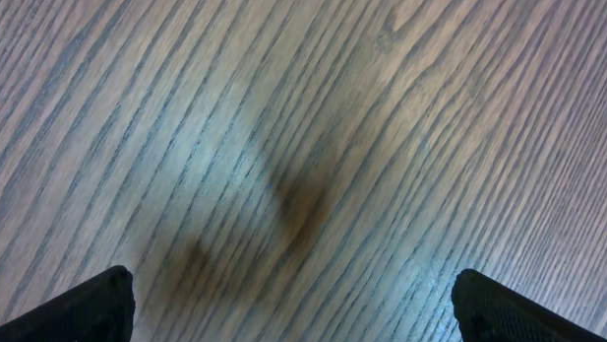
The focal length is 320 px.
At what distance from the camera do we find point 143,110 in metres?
0.141

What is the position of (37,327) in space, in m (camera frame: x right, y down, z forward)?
(-0.051, 0.030, 0.060)

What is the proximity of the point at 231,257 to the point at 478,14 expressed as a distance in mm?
166

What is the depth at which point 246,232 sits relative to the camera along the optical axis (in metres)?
0.145

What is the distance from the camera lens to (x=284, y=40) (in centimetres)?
14.6

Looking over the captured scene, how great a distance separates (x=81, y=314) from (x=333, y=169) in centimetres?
10.5

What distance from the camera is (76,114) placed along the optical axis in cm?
13.9

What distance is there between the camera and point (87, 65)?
5.47 inches

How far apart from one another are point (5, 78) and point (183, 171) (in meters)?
0.086

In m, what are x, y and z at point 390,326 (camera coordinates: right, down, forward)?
(0.041, 0.073, 0.151)

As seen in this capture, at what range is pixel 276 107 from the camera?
0.146m

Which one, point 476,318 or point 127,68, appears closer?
point 476,318

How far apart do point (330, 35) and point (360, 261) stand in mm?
106

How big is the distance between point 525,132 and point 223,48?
0.495 ft

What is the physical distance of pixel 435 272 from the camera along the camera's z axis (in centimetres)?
15.3

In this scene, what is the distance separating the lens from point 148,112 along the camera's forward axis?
0.463 ft

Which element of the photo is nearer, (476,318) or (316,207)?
(476,318)

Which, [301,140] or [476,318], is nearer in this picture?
[476,318]

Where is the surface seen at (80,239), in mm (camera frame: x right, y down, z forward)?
(-98, 30, 139)

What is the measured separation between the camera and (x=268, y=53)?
0.478ft

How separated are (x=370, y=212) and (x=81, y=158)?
132mm
